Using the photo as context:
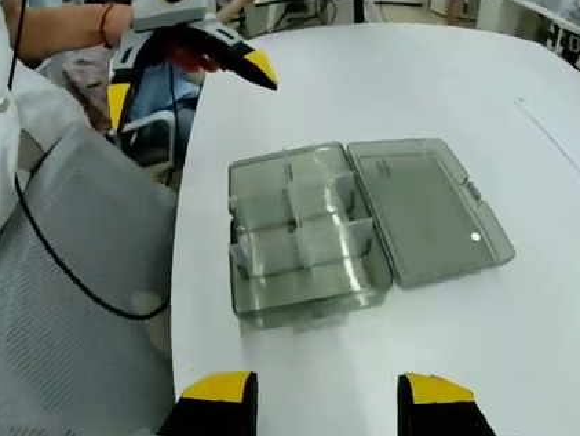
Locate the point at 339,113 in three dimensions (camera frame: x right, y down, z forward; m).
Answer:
(0.067, -0.150, 0.395)

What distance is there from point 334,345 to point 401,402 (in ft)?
0.44

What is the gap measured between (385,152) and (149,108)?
946 mm

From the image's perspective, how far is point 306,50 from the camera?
0.58m

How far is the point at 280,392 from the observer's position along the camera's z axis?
7.57 inches

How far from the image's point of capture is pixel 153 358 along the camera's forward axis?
0.718 ft

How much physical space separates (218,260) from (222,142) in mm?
188

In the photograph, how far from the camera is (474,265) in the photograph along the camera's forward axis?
196mm

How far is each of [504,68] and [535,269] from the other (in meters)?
0.56

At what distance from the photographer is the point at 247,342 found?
221 millimetres

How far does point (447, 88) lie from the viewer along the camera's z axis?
419 mm

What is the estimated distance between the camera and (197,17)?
0.24 meters

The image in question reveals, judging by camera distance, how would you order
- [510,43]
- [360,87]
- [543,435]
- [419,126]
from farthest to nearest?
[510,43], [360,87], [419,126], [543,435]

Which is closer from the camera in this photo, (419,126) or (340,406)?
(340,406)

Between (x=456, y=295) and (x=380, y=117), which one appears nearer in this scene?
(x=456, y=295)

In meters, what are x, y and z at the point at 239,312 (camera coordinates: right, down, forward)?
(-0.036, 0.063, 0.189)

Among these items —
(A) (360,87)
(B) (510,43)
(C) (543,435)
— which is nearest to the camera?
(C) (543,435)

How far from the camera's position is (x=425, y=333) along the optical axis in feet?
0.66

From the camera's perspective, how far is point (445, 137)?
1.110 feet

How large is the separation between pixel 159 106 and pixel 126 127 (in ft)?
0.47

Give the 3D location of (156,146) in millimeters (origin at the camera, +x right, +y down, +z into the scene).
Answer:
(-507, -273, 1000)

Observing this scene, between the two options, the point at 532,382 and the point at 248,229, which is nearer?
the point at 532,382

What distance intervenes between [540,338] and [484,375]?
0.231 ft
